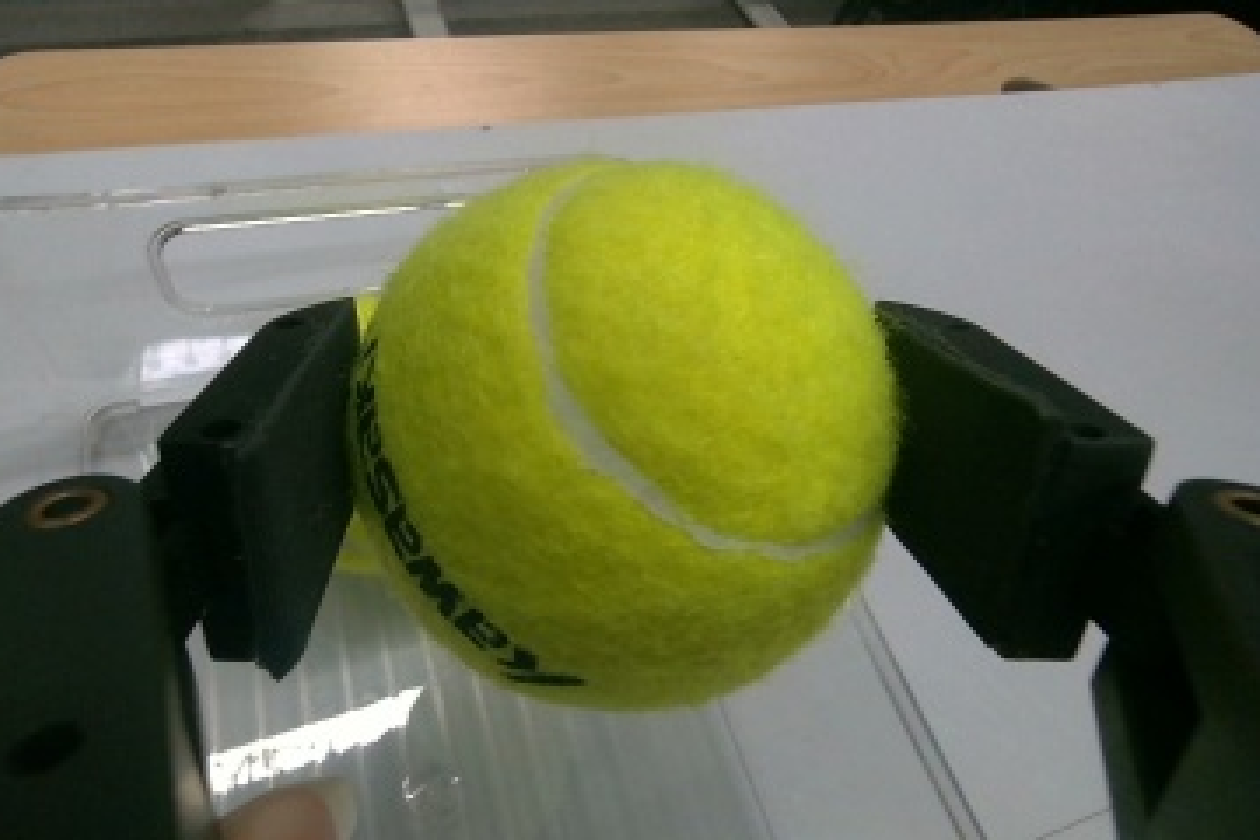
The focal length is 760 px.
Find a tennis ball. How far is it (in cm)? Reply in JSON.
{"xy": [628, 418], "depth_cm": 7.7}
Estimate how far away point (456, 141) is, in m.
0.316
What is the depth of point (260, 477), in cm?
7.7
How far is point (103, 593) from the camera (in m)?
0.063
